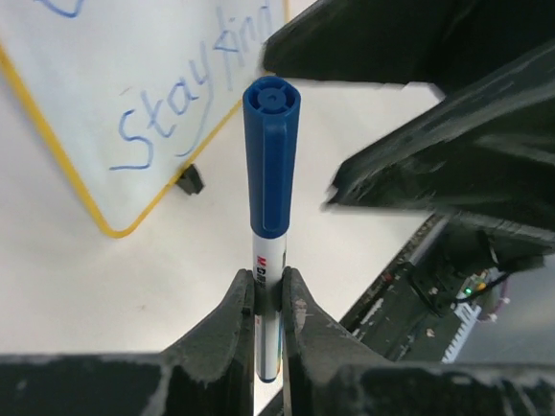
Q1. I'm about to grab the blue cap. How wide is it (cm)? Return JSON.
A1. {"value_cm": 1.1}

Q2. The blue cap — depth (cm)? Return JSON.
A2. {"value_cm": 8.7}

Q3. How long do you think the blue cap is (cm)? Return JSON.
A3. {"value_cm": 4.1}

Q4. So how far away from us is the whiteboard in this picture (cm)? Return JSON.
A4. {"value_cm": 29.3}

